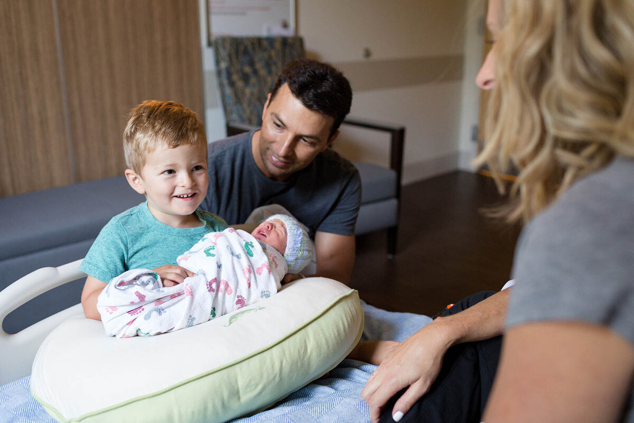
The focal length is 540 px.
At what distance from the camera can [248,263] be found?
4.05ft

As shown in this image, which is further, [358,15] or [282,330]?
[358,15]

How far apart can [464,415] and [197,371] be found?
512 millimetres

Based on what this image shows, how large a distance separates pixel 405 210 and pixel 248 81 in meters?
1.60

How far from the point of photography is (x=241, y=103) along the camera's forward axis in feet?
10.8

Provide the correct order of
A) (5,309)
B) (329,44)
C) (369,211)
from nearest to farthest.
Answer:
(5,309), (369,211), (329,44)

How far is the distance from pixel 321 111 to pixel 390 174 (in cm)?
162

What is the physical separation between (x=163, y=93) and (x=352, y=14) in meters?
1.70

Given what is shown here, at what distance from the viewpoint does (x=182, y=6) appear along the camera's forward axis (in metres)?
3.05

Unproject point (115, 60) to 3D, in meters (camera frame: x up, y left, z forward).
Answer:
(0.79, 1.06, 2.86)

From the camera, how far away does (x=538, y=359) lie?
56cm

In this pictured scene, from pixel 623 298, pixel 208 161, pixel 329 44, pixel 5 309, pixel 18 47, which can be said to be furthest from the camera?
pixel 329 44

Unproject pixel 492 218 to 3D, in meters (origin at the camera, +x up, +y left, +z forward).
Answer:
(-0.05, -1.28, 3.98)

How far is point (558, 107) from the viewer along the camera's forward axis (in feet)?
2.03

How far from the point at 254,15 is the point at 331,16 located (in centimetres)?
70

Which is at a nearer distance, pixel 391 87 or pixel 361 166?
pixel 361 166

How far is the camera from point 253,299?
1230 mm

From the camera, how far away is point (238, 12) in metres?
3.37

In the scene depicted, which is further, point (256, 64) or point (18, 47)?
point (256, 64)

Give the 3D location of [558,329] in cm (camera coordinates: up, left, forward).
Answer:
(-12, -24, 54)

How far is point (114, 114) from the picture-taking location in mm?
2922

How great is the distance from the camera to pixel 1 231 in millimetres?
2125

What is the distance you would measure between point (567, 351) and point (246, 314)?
73 centimetres
